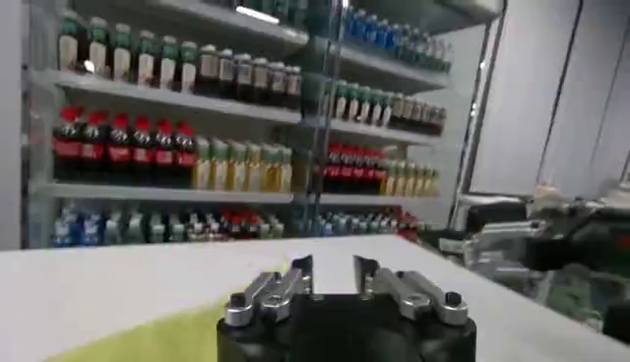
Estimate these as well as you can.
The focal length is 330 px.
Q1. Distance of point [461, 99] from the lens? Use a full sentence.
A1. Point [461, 99] appears at a camera distance of 2.46 m.

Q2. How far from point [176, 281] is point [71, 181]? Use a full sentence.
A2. The vector from point [71, 181] to point [176, 281] has a length of 0.91 m.

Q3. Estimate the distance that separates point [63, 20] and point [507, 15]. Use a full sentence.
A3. Point [63, 20] and point [507, 15] sit about 3.23 m from each other.

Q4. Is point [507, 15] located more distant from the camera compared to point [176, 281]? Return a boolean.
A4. True

